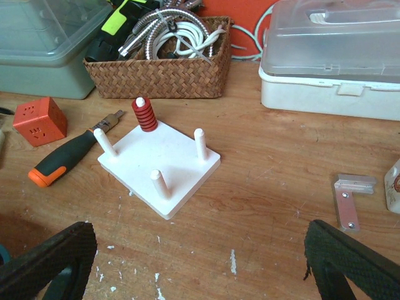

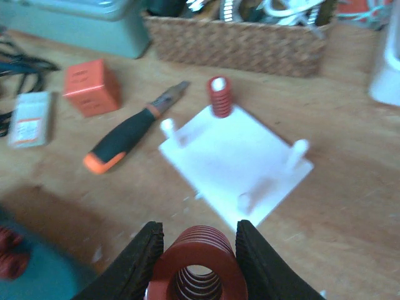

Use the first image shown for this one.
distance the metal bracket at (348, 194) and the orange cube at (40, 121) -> Around 48.1cm, point to point.
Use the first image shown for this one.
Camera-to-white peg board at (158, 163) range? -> It's 36.7cm away.
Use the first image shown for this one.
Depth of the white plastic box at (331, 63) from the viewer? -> Roughly 34.2cm.
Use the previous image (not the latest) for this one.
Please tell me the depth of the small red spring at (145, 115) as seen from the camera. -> Approximately 38.4cm.
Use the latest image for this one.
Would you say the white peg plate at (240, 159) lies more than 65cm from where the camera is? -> no
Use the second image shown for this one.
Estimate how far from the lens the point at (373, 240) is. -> 25.9cm, roughly.
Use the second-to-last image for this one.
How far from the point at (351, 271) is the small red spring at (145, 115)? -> Estimated: 35.2cm.
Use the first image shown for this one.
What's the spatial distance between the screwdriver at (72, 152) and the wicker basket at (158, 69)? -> Estimated: 20.1cm.
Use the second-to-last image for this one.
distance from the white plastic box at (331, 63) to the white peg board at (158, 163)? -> It's about 28.8cm.
